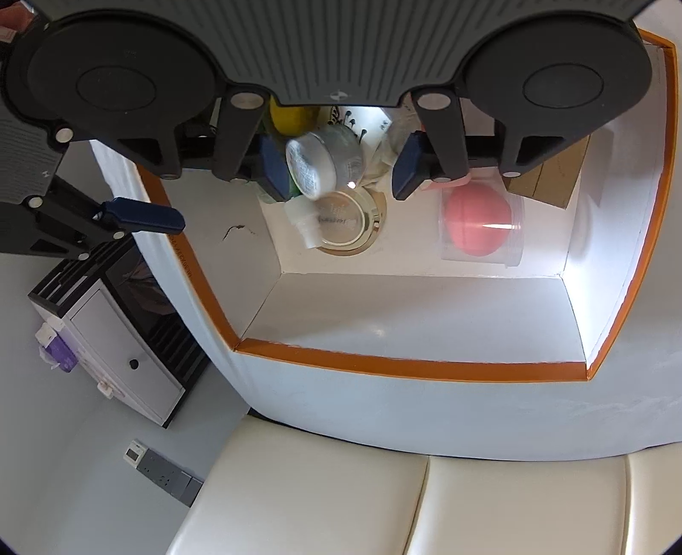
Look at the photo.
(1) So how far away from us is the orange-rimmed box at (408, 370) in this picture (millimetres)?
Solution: 211 mm
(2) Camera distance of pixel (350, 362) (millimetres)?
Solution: 228 mm
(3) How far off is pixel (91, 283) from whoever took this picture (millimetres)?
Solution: 581 mm
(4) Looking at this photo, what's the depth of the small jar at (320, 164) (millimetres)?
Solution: 139 mm
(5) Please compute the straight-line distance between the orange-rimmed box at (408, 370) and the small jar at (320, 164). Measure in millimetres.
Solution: 150 mm
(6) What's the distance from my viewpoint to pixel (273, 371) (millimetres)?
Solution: 505 mm
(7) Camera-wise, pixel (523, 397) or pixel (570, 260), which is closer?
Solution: pixel (570, 260)
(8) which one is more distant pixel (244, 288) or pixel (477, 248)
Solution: pixel (244, 288)
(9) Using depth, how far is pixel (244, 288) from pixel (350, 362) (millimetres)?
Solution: 119 mm
